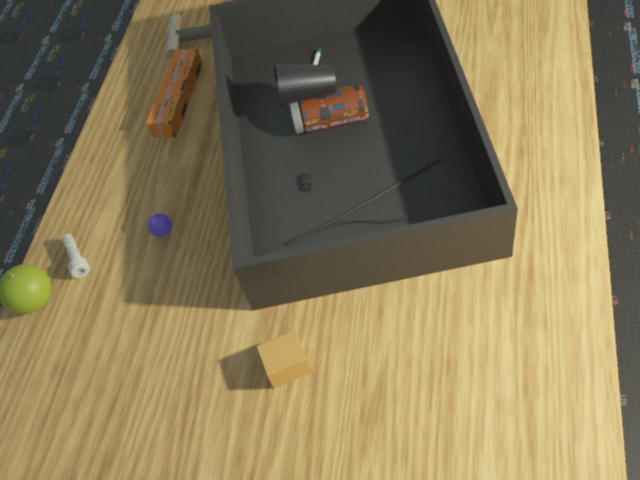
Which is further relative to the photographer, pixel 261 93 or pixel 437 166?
pixel 261 93

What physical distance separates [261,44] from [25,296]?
0.66 m

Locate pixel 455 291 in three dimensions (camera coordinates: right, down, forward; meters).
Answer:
(0.200, 0.076, 1.065)

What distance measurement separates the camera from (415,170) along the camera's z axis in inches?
47.39

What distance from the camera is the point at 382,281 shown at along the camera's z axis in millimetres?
1086

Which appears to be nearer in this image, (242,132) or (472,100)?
(472,100)

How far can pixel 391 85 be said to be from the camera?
52.23 inches

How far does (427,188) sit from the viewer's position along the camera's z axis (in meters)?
1.18

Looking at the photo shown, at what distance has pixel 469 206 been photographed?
114.5cm

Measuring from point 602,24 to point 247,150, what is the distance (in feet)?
6.07

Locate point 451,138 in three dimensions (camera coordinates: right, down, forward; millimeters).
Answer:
(224, -173, 1232)

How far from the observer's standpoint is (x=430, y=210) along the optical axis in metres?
1.15

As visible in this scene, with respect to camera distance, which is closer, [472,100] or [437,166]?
[472,100]

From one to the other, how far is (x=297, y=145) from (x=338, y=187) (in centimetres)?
12.6

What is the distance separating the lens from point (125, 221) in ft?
4.07

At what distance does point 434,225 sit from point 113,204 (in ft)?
1.93

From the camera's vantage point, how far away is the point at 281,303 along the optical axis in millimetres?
1094
